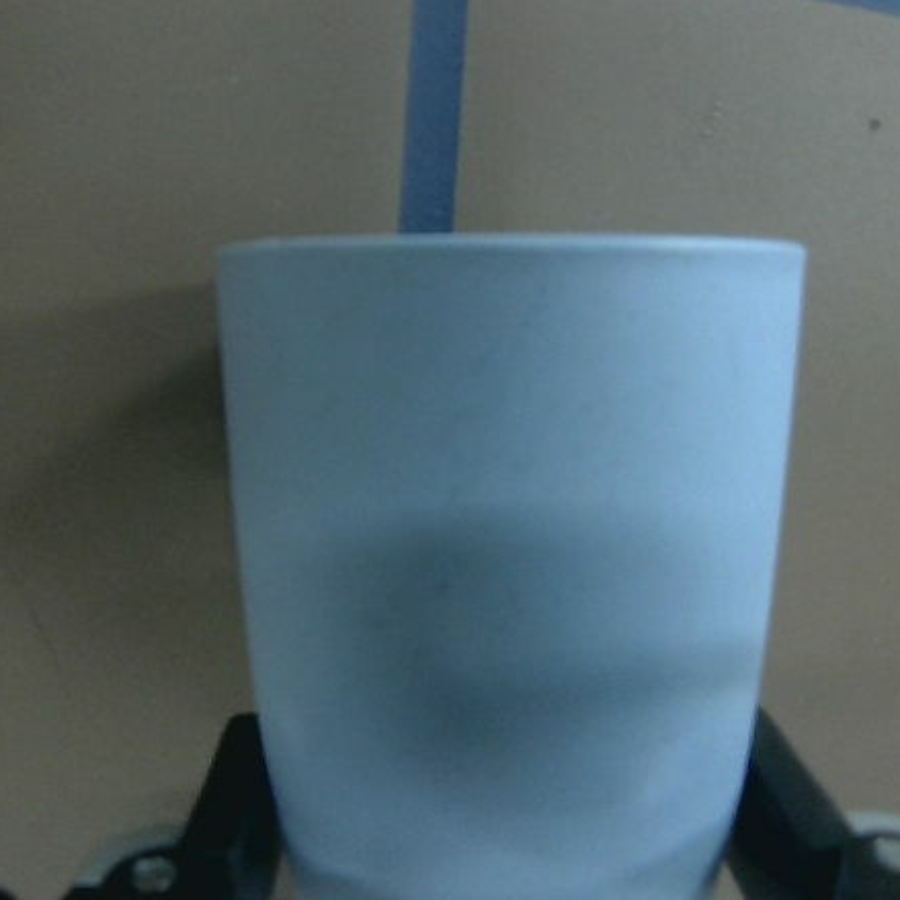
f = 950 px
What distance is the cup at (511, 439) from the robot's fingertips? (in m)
0.086 metres away.
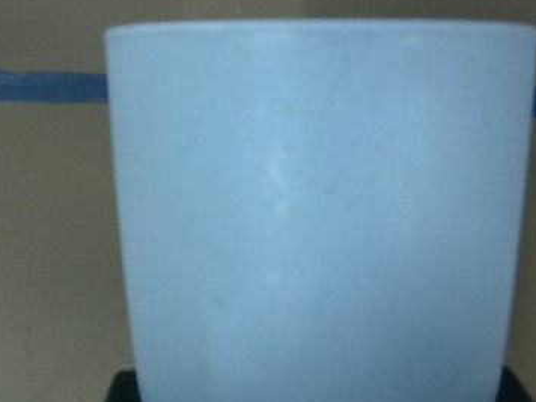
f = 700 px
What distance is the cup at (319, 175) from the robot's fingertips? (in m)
0.082 metres away.
